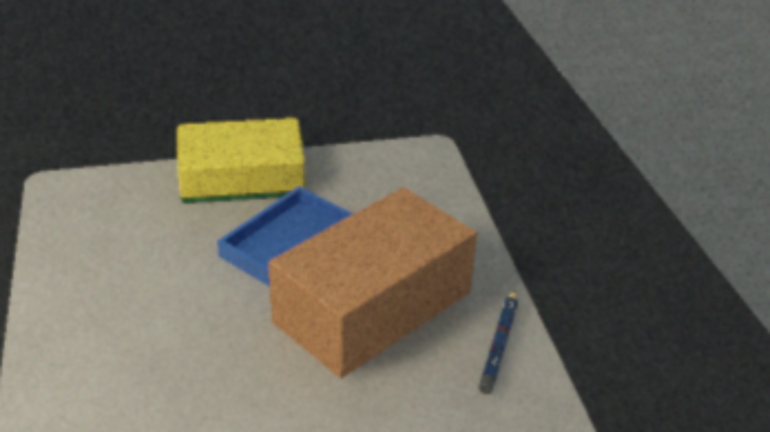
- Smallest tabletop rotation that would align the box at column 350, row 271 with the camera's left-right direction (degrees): 45 degrees
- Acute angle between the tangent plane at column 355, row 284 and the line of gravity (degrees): 90 degrees
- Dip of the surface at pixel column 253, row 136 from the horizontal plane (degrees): 0 degrees
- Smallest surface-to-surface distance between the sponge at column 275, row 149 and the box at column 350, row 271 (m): 0.10 metres
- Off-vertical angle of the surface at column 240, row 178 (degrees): 1 degree
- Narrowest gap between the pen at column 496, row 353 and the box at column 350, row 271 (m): 0.03 metres
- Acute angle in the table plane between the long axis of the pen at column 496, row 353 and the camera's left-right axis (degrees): 73 degrees
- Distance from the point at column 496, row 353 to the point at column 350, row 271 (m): 0.12 metres
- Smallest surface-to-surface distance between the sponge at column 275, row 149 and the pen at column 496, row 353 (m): 0.21 metres
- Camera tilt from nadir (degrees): 52 degrees
